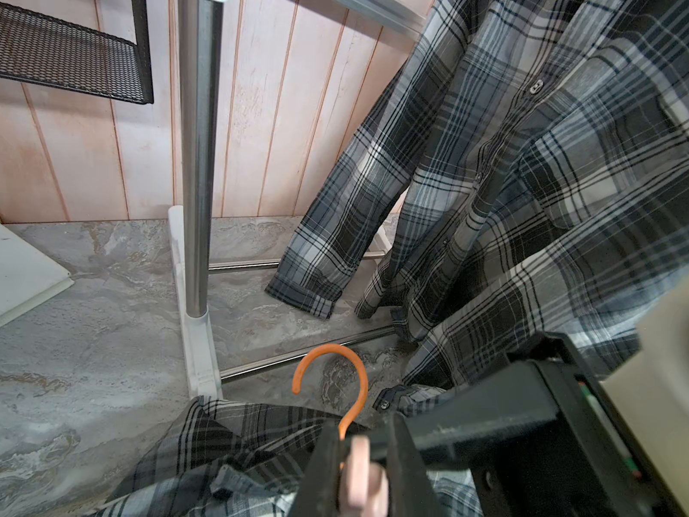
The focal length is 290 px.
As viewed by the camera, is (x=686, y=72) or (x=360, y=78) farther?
(x=360, y=78)

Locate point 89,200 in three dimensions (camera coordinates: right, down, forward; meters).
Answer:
(-0.369, -0.080, 0.450)

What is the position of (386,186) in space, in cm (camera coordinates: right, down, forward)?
(6.3, -9.9, 42.8)

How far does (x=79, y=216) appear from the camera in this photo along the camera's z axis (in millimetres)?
461

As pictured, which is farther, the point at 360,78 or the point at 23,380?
the point at 360,78

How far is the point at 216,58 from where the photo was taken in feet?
0.599

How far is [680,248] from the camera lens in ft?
0.595

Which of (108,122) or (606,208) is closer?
(606,208)

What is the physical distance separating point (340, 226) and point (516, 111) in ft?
0.873

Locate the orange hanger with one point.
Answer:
(364, 379)

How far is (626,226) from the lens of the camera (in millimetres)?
209

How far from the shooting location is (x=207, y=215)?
10.31 inches

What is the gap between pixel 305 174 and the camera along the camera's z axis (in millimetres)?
579

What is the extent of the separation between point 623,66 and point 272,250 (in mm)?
499

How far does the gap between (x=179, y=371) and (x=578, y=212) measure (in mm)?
483

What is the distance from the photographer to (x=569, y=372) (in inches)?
3.91

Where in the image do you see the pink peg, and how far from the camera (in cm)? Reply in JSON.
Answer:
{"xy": [360, 475], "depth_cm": 6.6}

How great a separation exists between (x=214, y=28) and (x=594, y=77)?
286 millimetres

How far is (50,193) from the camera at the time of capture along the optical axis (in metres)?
0.423
